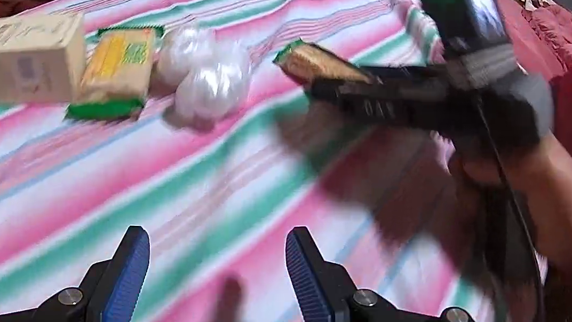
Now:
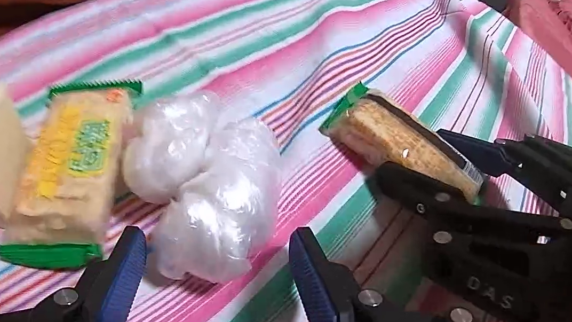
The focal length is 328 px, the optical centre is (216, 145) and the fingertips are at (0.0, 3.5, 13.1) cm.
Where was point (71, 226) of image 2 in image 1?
[124, 90]
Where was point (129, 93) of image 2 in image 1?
[155, 33]
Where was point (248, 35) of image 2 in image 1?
[234, 9]
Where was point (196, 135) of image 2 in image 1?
[202, 44]
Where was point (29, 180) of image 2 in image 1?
[93, 70]
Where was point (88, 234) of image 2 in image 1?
[135, 94]
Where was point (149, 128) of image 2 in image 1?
[175, 39]
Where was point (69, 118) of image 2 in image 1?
[118, 41]
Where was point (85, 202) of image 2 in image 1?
[134, 77]
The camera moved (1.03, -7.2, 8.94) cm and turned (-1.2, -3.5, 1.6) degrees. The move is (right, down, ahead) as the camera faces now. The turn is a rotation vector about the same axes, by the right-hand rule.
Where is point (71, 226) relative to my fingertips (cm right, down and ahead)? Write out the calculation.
In image 1: (124, 90)
Lens distortion: too large to triangulate
Depth by eye ~ 12.1 cm
Right of the camera ~ -5.9 cm
Down from the camera ~ 3.3 cm
From the fingertips = (right, down, depth) - fingertips = (-5.9, 3.3, 12.1) - (0.0, 3.5, 13.1) = (-5.9, -0.2, -1.0) cm
Between the fingers? no
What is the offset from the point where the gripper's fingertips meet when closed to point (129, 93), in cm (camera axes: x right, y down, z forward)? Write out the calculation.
In image 1: (155, 33)
Lens distortion: too large to triangulate
Depth by eye ~ 17.5 cm
Right of the camera ~ -4.8 cm
Down from the camera ~ -2.9 cm
From the fingertips = (right, down, depth) - fingertips = (-4.8, -2.9, 17.5) - (0.0, 3.5, 13.1) = (-4.8, -6.4, 4.4) cm
Between the fingers? no
